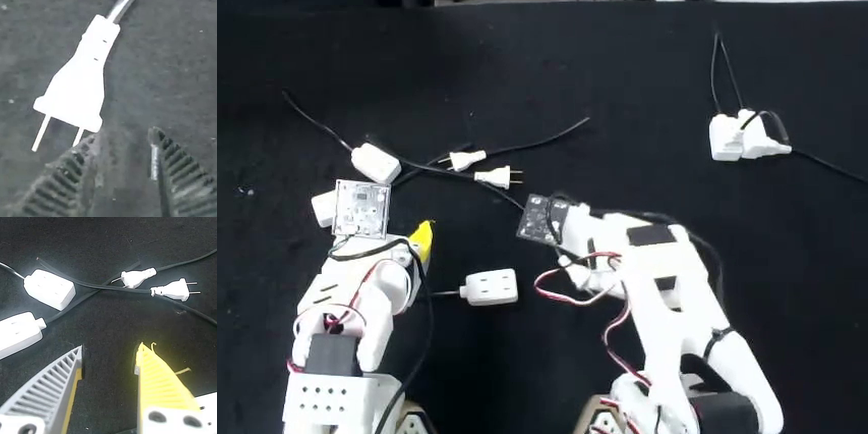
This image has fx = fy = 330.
The depth of the plug located at (78, 84) is 5 inches.
The surface at (211, 163) lies at roughly 6 inches from the camera.
Between the surface at (196, 172) and the surface at (202, 16), the greater distance from the camera belongs to the surface at (202, 16).
The surface at (102, 30) lies at roughly 5 inches from the camera.
The distance between the lens and the surface at (70, 138) is 5 inches.
The vector from the surface at (70, 138) to the plug located at (78, 84) has a length of 1 inch.
The actual distance between the surface at (196, 172) and the surface at (102, 30) is close to 2 inches.
The camera sees the surface at (80, 80) at a depth of 5 inches.
